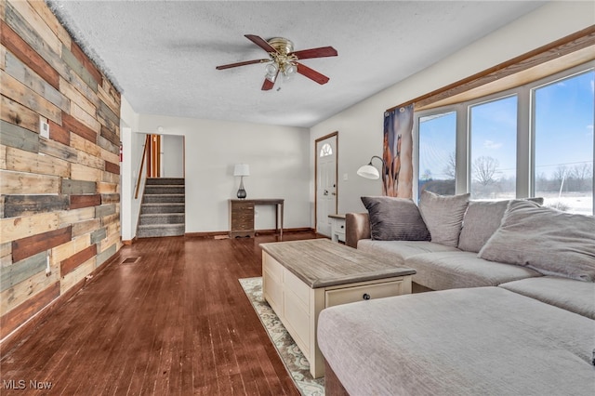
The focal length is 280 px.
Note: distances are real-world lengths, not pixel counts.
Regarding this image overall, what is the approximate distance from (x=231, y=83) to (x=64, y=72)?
1891mm

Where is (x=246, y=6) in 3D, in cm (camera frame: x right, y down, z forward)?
(-41, -154, 226)

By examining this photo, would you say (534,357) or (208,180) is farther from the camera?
(208,180)

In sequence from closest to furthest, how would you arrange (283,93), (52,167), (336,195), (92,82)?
1. (52,167)
2. (92,82)
3. (283,93)
4. (336,195)

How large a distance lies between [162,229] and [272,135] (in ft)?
10.2

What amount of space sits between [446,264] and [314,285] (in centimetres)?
108

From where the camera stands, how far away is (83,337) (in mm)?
1834

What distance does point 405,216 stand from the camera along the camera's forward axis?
286 cm

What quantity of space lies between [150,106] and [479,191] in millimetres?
5234

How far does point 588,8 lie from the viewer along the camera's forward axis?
1.99 metres

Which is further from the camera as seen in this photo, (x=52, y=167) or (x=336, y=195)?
(x=336, y=195)

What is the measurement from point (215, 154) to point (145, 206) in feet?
6.05

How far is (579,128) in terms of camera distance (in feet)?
7.75

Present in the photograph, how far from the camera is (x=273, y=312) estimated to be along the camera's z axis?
2.21 metres

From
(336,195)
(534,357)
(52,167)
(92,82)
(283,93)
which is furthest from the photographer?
(336,195)

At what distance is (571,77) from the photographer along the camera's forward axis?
2.42m

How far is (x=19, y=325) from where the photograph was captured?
71.9 inches

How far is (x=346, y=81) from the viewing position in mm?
3814

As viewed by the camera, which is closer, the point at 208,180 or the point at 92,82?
the point at 92,82

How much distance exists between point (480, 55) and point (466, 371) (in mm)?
3066

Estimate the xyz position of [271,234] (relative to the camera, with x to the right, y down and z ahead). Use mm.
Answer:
(-590, 818, 6285)

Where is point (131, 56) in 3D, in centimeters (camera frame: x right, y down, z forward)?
(-184, -157, 313)

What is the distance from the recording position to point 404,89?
12.2 ft
